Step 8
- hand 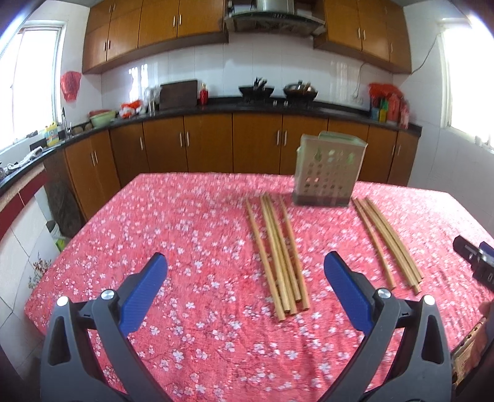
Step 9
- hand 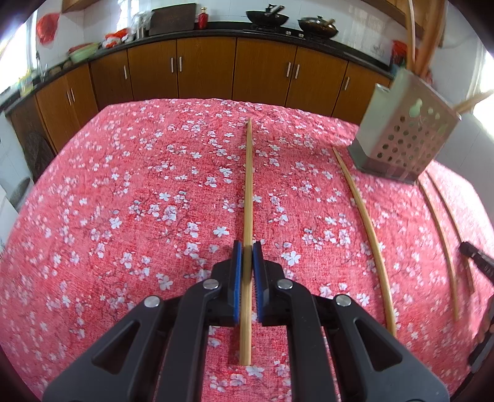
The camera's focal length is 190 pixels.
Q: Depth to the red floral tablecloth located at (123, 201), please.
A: 14.2 cm.
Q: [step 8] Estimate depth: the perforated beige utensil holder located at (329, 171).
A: 33.4 cm.
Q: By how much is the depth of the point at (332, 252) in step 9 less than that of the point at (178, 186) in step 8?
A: 31.0 cm.
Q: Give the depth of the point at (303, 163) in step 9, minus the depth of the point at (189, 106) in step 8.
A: -146.3 cm.
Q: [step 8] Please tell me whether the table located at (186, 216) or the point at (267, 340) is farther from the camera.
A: The table located at (186, 216).
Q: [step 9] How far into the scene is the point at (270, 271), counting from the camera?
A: 8.9 cm.
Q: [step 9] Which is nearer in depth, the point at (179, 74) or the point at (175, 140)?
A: The point at (175, 140).
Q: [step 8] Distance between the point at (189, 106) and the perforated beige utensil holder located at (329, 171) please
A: 175.7 cm.
